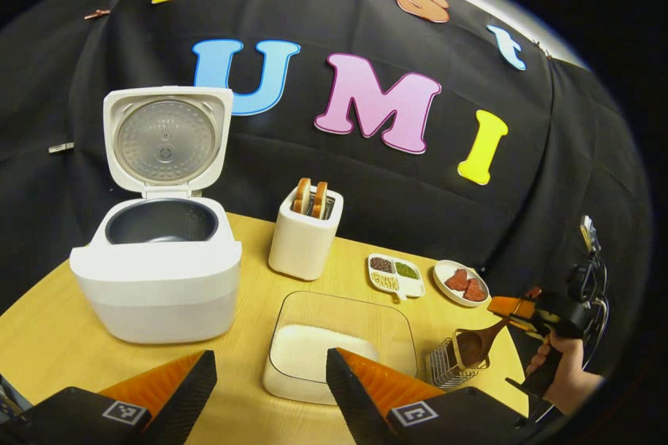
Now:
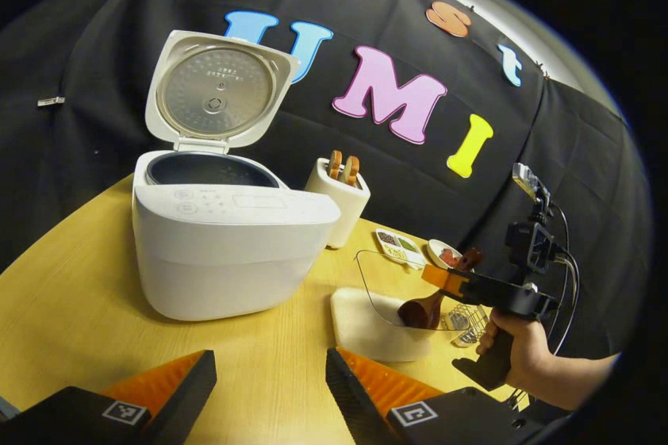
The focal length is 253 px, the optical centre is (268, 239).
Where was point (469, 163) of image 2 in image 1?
[485, 167]
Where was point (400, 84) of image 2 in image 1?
[385, 89]
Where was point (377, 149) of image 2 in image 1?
[373, 166]
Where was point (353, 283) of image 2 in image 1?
[316, 320]
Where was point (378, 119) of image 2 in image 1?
[367, 132]
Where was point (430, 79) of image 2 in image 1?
[419, 78]
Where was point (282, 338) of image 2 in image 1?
hidden
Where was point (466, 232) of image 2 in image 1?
[494, 244]
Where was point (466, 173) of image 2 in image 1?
[484, 179]
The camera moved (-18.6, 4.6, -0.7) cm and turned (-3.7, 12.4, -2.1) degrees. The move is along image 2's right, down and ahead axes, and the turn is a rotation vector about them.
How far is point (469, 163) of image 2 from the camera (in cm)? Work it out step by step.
Match in image 1: (485, 167)
Lens distortion: too large to triangulate
Estimated depth ~ 69.8 cm
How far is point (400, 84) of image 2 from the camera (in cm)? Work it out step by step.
Match in image 1: (385, 89)
Lens distortion: too large to triangulate
Estimated depth ~ 57.0 cm
